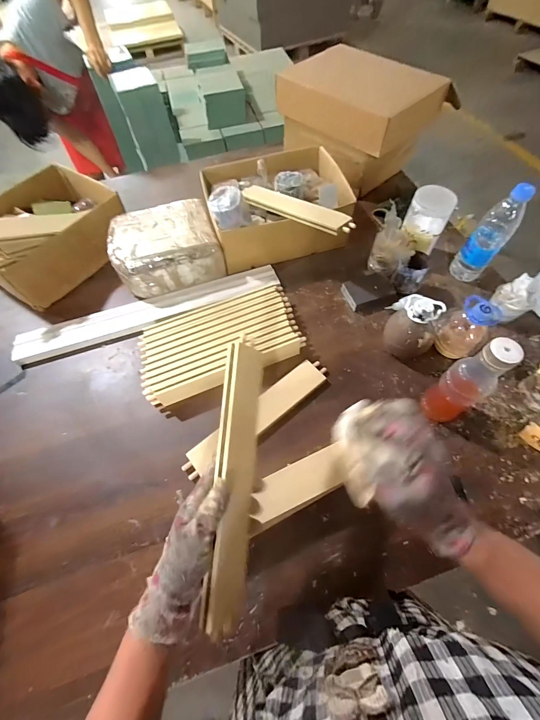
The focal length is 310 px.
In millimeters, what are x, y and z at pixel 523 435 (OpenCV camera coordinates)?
(440, 131, 531)

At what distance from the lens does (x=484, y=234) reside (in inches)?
24.89

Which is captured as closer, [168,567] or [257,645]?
[168,567]

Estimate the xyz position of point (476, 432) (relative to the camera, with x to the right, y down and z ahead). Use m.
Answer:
(0.362, 0.126, 0.537)

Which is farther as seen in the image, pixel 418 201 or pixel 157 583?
pixel 418 201

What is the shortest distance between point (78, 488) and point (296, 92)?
1010 millimetres

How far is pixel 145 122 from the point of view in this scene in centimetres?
108.5

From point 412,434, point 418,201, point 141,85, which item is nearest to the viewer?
point 412,434

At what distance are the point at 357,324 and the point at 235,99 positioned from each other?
1195mm

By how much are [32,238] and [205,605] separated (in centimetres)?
71.4

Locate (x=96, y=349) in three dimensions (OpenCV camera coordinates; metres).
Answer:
(-0.372, -0.023, 0.656)

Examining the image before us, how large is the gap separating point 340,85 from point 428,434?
103.4 cm

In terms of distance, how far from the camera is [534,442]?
524mm

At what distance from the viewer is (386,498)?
0.281m

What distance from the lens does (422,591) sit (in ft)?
1.953

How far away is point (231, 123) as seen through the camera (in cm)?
128.5

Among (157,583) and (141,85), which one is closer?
(157,583)

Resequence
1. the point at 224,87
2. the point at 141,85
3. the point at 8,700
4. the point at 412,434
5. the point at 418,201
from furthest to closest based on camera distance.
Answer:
the point at 224,87
the point at 141,85
the point at 418,201
the point at 8,700
the point at 412,434

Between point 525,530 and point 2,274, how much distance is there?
1.022 metres

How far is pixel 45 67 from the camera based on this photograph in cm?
111.6

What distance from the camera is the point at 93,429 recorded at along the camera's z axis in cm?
57.8

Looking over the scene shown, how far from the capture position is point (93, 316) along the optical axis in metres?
0.682

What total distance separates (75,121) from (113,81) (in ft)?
1.824
